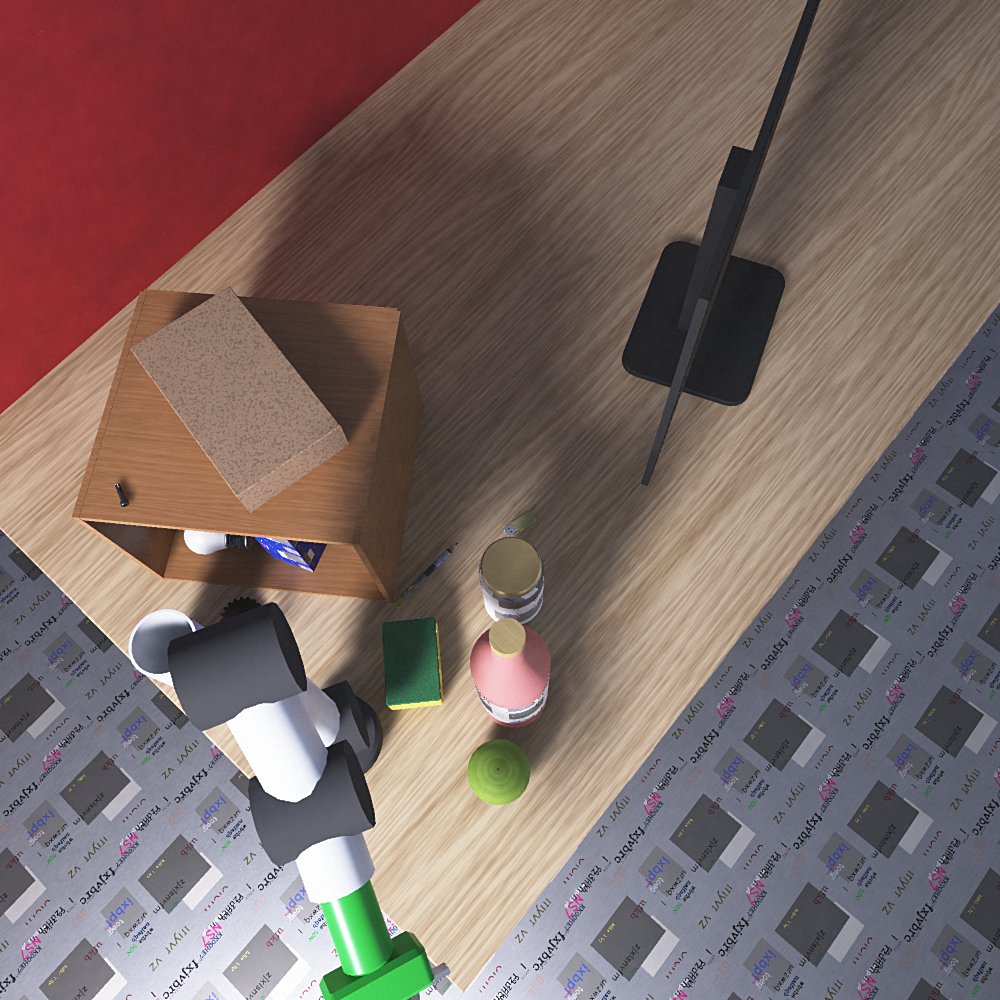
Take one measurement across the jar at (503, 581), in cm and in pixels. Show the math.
Actual size ≈ 6.5 cm
Edges: (480, 581), (543, 581)
Size in pixels = 543 - 480 = 63 px
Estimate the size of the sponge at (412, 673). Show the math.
Actual size ≈ 9.7 cm
Edges: (408, 620), (415, 707)
Size in pixels = sqrt((415 - 408)^2 + (707 - 620)^2) = 87 px
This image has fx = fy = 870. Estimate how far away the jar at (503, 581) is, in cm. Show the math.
Distance from the camera = focal length * actual size / size in pixels = 870 * 6.5 / 63 = 89.8 cm
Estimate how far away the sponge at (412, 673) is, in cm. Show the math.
Distance from the camera = focal length * actual size / size in pixels = 870 * 9.7 / 87 = 97.0 cm
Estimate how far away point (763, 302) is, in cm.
115.8
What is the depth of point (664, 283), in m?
1.174
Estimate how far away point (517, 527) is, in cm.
105.8
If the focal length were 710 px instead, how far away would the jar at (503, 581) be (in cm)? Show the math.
Distance from the camera = focal length * actual size / size in pixels = 710 * 6.5 / 63 = 73.3 cm
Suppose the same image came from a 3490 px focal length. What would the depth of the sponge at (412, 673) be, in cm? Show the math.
Distance from the camera = focal length * actual size / size in pixels = 3490 * 9.7 / 87 = 389.1 cm
